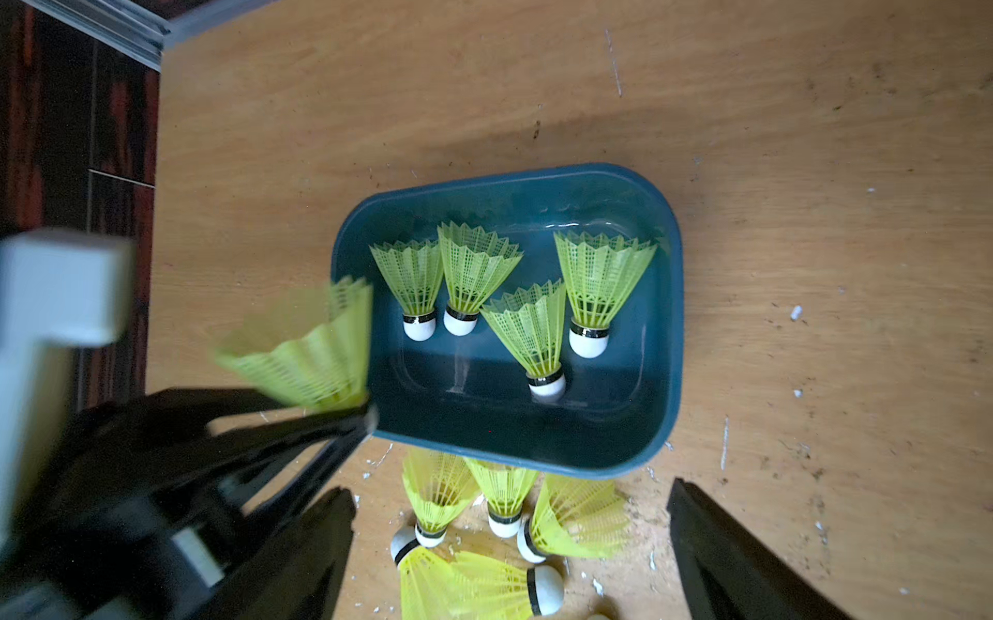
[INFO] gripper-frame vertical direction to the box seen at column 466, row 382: down
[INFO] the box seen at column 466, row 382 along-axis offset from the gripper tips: 0.170 metres
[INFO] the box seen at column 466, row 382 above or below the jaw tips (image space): above
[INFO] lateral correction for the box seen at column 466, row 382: left
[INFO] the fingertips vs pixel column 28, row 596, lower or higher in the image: higher
